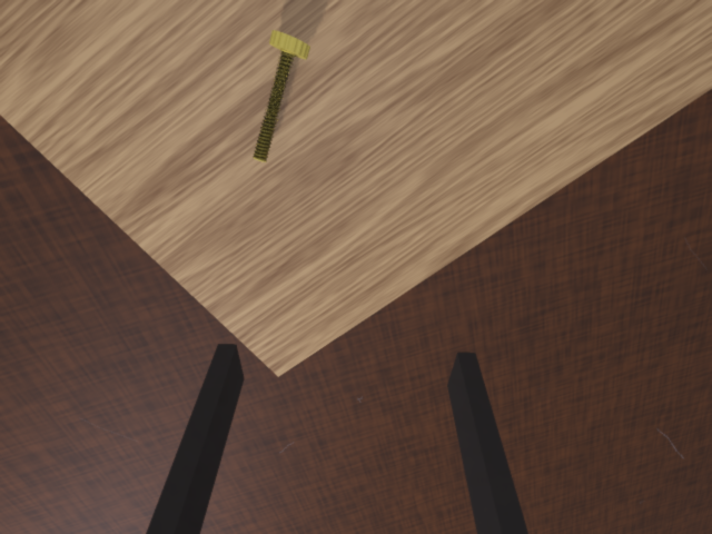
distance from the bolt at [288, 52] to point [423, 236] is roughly 3.2 inches
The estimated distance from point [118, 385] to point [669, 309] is 10.6 inches.
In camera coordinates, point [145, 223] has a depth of 5.4 inches.
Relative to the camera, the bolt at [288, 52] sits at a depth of 4.6 inches.
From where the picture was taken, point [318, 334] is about 6.7 inches away.
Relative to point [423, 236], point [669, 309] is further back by 1.7 inches.
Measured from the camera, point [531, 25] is 5.2 inches away.
